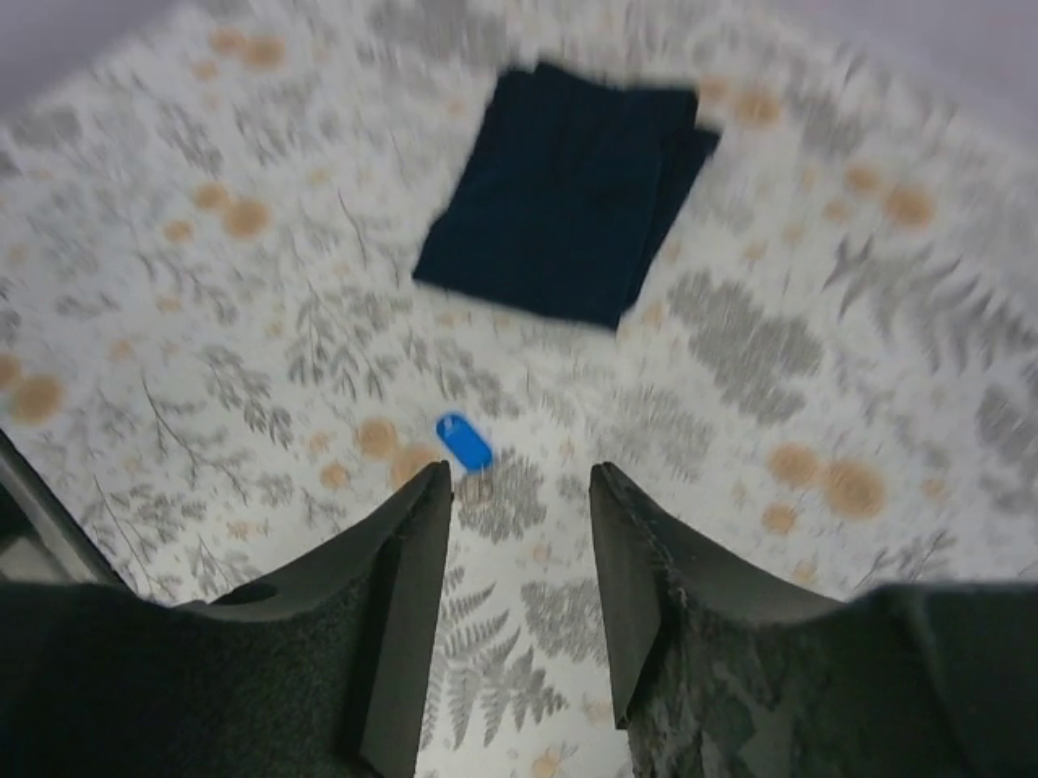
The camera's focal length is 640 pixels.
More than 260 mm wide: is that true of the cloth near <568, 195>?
nope

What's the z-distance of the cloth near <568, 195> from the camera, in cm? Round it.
46 cm

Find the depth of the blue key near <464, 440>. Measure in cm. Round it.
43 cm

